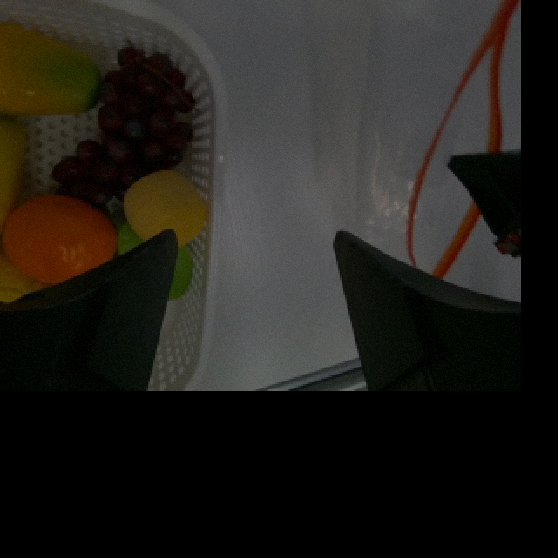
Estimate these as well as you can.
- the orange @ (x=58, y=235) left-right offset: Left by 0.159 m
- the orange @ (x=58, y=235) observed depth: 0.248 m
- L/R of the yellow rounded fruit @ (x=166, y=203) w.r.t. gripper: Left
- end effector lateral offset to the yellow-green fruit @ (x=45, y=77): Left by 0.158 m
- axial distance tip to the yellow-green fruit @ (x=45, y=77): 0.134 m
